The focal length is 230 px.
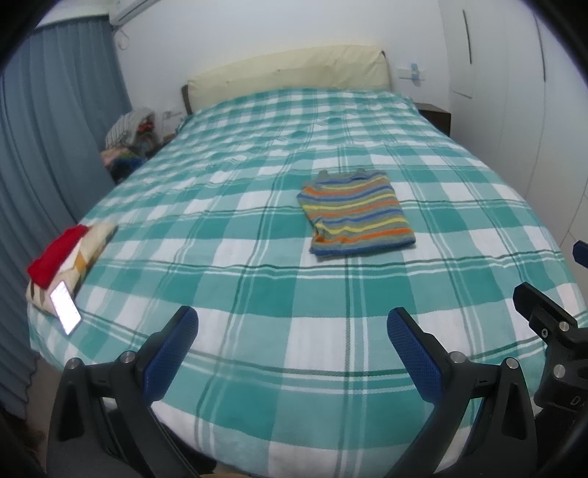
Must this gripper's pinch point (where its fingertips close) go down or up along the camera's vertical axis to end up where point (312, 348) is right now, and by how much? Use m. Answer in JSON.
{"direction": "down", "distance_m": 0.097}

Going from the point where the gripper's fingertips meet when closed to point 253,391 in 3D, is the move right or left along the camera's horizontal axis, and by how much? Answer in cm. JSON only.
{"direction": "left", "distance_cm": 4.4}

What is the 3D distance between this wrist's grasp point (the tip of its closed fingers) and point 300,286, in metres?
0.205

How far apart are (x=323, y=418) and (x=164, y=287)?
0.346m

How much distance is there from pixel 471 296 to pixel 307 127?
104.9 cm

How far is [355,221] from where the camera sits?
393 mm

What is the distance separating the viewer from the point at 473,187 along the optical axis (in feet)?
1.381

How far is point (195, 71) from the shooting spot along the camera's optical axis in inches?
55.65

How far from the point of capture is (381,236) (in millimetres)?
353

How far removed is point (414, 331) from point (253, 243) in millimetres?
365

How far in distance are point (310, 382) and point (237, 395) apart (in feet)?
0.295

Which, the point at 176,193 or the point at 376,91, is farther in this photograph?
the point at 376,91

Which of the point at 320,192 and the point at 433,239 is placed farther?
the point at 320,192

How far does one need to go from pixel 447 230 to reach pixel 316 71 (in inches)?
60.13

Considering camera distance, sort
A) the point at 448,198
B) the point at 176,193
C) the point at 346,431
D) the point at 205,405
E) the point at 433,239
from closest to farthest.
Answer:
1. the point at 346,431
2. the point at 205,405
3. the point at 433,239
4. the point at 448,198
5. the point at 176,193

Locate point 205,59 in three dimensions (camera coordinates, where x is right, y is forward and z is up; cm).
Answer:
(-72.2, 134.0, 156.5)

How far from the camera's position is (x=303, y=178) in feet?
1.878

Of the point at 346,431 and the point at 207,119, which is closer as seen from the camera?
the point at 346,431

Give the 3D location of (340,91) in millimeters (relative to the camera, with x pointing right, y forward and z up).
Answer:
(348, 1271, 1041)

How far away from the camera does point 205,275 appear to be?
14.89 inches

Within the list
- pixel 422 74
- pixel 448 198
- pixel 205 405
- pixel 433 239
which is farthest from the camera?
pixel 422 74

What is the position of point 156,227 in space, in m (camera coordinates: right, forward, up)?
(-0.367, 0.536, 0.040)

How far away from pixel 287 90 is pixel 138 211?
4.220 feet

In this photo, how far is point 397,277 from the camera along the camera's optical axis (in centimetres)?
30.7

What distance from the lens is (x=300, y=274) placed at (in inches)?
13.77

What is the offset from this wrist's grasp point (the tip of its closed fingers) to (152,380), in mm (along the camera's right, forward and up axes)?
(-49, -73, -14)

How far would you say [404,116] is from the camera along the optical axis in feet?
3.147
